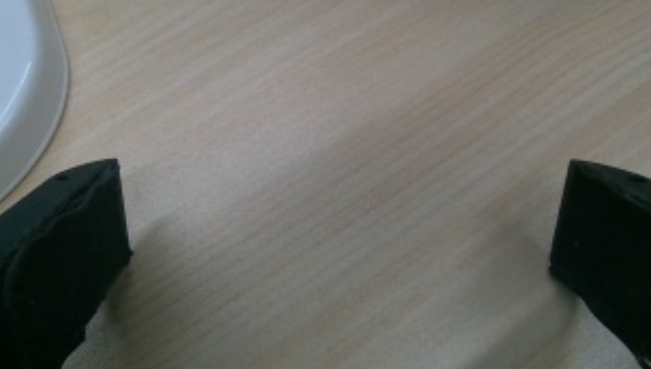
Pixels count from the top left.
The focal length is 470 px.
- need distance point (76, 305) to point (268, 52)
[A] 78 millimetres
[B] 171 millimetres
- A
- How far away from the viewer does point (245, 149) sit?
[A] 839 millimetres
[B] 428 millimetres
[C] 111 millimetres
[D] 218 millimetres
- C
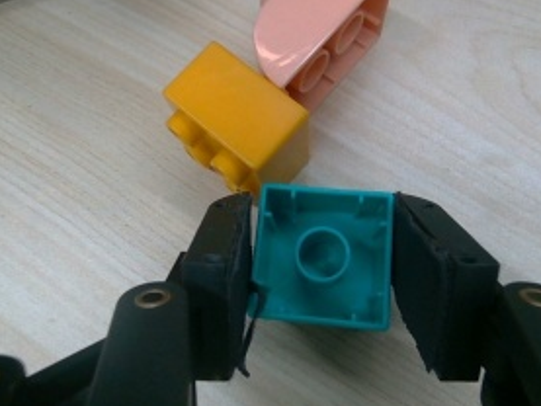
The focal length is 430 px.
- need distance point (403, 125) to point (77, 254)
[A] 106 millimetres
[B] 1056 millimetres
[C] 228 millimetres
[D] 491 millimetres
- A
- How far away from the viewer does point (225, 233) sit?
[A] 37 millimetres
[B] 80 millimetres
[C] 175 millimetres
- B
